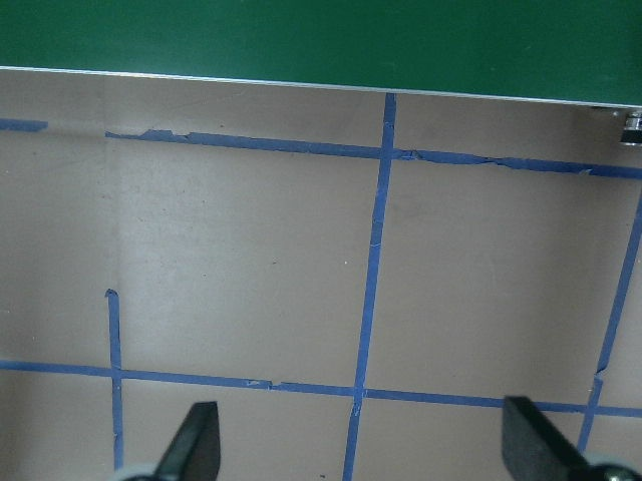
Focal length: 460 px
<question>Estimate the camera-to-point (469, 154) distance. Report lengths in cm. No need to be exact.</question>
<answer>41cm</answer>
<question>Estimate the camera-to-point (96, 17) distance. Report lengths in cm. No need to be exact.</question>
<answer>32cm</answer>
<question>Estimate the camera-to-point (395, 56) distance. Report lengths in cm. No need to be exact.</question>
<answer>33cm</answer>
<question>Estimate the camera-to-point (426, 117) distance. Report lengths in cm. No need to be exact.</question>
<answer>41cm</answer>
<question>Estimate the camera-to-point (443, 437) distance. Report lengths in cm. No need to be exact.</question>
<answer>48cm</answer>
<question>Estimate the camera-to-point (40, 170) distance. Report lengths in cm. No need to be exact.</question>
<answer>42cm</answer>
